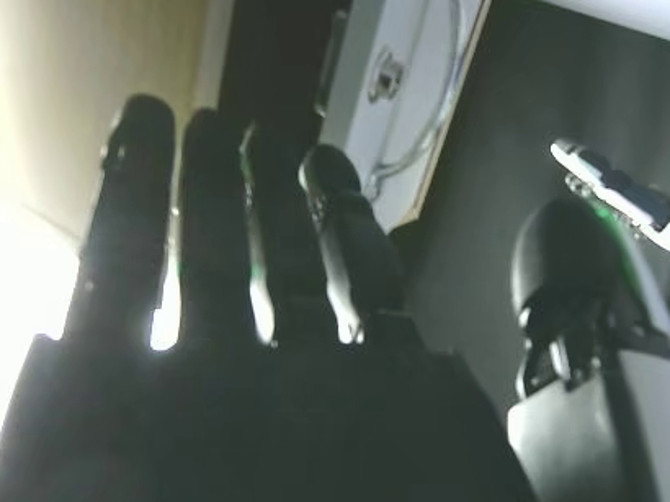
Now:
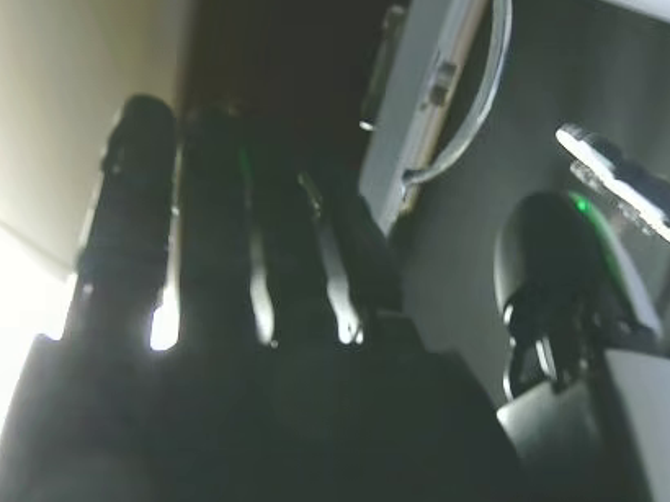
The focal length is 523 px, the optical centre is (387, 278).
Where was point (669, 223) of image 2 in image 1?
[658, 228]
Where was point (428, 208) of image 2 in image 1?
[435, 221]
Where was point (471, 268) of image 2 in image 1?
[477, 279]
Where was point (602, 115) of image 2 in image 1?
[602, 128]
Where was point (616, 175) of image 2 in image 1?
[606, 185]
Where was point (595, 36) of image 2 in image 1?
[594, 53]
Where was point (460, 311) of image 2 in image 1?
[466, 321]
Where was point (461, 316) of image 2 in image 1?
[468, 326]
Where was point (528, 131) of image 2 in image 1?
[531, 145]
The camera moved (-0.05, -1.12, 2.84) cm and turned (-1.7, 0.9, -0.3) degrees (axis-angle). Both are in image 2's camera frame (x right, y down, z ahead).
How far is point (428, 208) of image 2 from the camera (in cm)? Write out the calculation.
Match in image 1: (435, 221)
Lens distortion: small
Corrected for the turn = (435, 221) rotated by (1.7, -0.9, 0.3) degrees = (427, 206)
Shift in y = 206 - 208 = -2 px, too small to triangulate
Depth ~ 111.6 cm
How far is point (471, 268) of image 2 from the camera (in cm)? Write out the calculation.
Match in image 1: (477, 279)
Lens distortion: small
Corrected for the turn = (477, 279) rotated by (1.7, -0.9, 0.3) degrees = (469, 264)
Shift in y = 264 - 268 = -4 px, too small to triangulate
Depth ~ 112.1 cm
